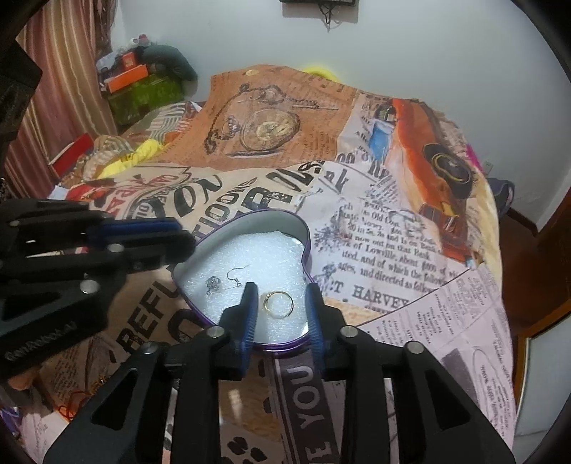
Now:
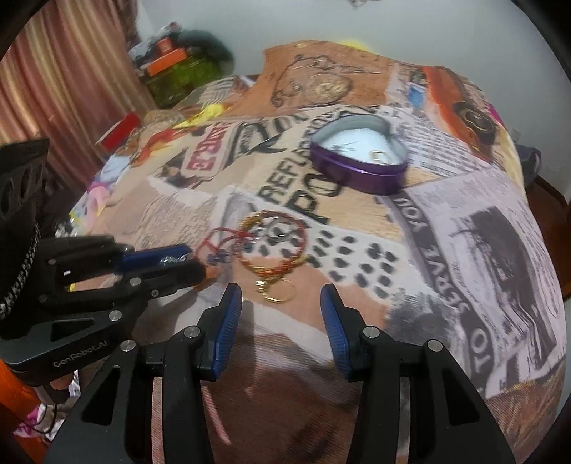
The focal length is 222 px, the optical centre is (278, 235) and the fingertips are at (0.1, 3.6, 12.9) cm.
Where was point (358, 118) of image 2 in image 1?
[264, 217]
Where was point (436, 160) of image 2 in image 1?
[384, 278]
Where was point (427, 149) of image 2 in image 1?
[373, 259]
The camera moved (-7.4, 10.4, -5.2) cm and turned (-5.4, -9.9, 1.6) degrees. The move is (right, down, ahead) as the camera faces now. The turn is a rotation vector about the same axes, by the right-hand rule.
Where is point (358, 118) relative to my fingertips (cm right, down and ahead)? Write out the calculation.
Match in image 1: (264, 217)
Lens distortion: too large to triangulate
Depth by eye ≈ 21.6 cm
Right of the camera ≈ 9.3 cm
Down from the camera ≈ -13.4 cm
Offset = (right, down, depth) − fingertips = (9.3, -13.4, 21.6) − (0.1, 3.6, 12.9) = (9.2, -17.0, 8.7) cm
If I closed now, would that point be between the fingertips? no
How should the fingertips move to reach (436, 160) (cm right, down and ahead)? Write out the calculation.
Match in image 1: (384, 278)
Lens distortion: too large to triangulate
Depth by eye ≈ 19.6 cm
Right of the camera ≈ 18.4 cm
Down from the camera ≈ -8.8 cm
Offset = (right, down, depth) − fingertips = (18.4, -8.8, 19.6) − (0.1, 3.6, 12.9) = (18.3, -12.4, 6.7) cm
If I closed now, would that point be between the fingertips? no
